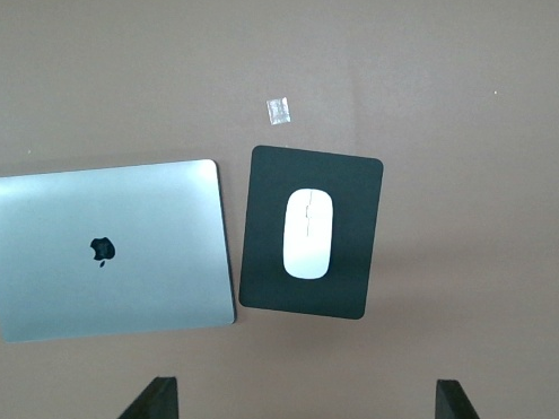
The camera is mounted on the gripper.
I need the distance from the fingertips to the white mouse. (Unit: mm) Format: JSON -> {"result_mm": 390}
